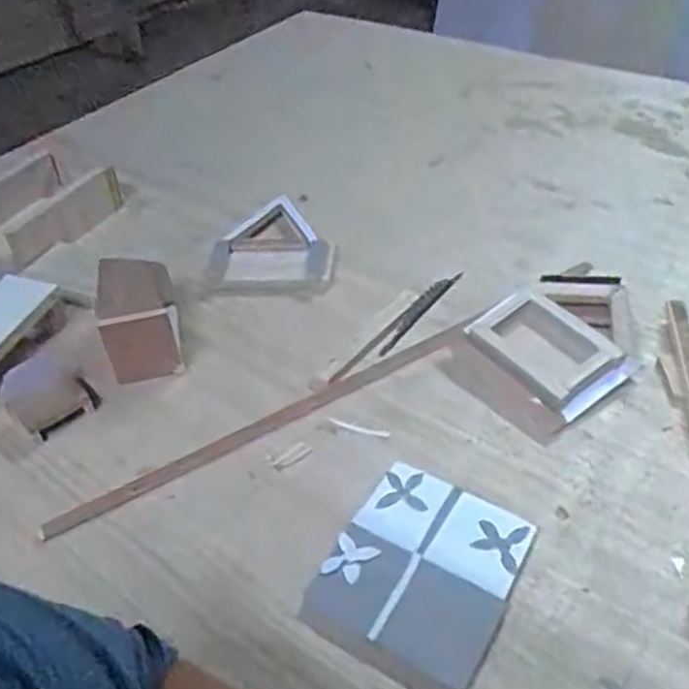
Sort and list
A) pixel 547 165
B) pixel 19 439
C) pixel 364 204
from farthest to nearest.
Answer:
pixel 364 204, pixel 547 165, pixel 19 439

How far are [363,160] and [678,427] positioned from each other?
3.094ft

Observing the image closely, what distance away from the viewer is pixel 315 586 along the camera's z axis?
1.745 feet

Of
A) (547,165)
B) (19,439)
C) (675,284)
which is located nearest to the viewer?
(19,439)

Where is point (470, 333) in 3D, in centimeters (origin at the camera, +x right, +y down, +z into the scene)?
(12.0, -1.0, 69.8)

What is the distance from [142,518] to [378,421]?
0.215m

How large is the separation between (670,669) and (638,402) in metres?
0.233

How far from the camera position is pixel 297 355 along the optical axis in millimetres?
711

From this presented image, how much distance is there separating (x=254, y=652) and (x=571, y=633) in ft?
0.721

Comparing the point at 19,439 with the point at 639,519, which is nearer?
the point at 639,519

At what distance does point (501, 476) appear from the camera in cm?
60.8

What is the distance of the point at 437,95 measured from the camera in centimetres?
124.9

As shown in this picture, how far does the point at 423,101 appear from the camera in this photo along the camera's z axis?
1.285 meters

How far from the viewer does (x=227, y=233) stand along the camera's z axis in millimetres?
833

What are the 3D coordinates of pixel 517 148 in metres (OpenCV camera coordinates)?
(0.235, -0.266, 0.987)

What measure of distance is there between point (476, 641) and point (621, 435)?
23.1cm

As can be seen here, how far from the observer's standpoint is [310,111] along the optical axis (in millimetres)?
1398

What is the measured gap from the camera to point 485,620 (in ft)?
1.683

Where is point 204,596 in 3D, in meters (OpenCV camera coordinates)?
(-0.104, 0.187, 0.544)

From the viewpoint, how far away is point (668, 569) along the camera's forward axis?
0.541 metres

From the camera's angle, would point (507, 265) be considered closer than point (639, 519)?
No

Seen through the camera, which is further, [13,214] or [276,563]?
[13,214]

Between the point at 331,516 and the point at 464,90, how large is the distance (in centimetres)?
86.4
